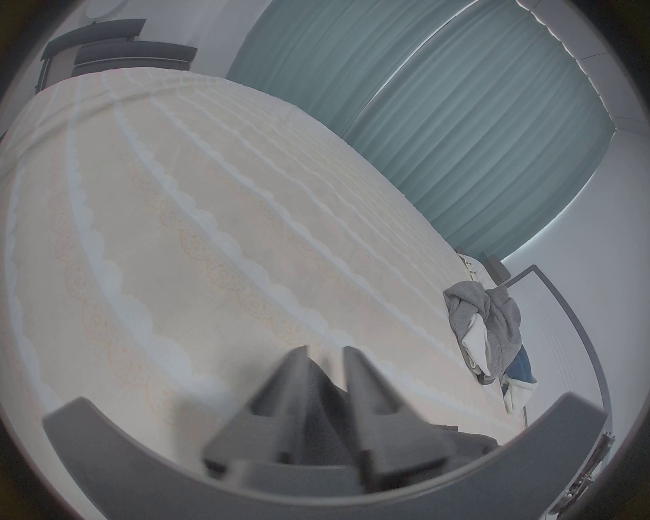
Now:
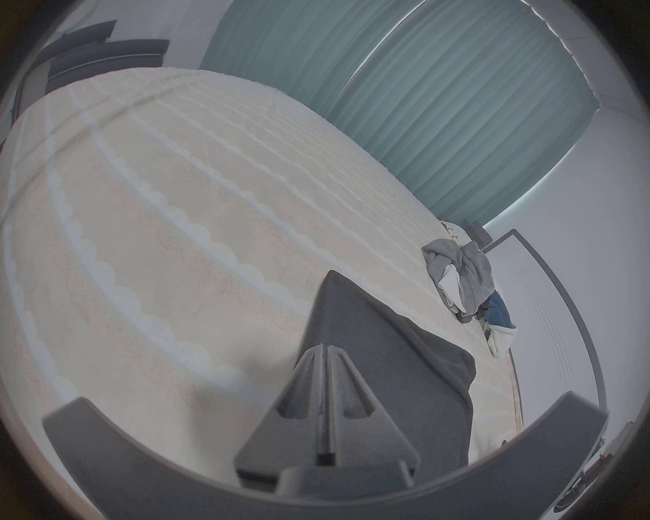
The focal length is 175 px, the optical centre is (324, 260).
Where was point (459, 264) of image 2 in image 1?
[486, 314]
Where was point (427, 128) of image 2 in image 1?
[448, 155]
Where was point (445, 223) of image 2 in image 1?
[463, 257]
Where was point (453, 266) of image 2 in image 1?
[480, 317]
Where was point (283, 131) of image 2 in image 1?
[290, 142]
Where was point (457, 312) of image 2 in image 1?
[479, 373]
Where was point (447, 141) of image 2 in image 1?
[468, 169]
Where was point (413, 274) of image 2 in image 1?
[434, 332]
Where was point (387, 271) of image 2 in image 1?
[403, 334]
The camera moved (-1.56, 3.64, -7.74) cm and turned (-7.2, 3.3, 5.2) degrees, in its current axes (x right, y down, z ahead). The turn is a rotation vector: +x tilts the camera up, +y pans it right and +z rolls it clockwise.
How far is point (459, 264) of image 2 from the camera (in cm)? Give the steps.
In image 1: (486, 314)
Lens distortion: too large to triangulate
Depth ≈ 39.2 cm
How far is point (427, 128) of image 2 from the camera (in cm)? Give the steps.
In image 1: (448, 155)
Lens distortion: too large to triangulate
Depth ≈ 101.3 cm
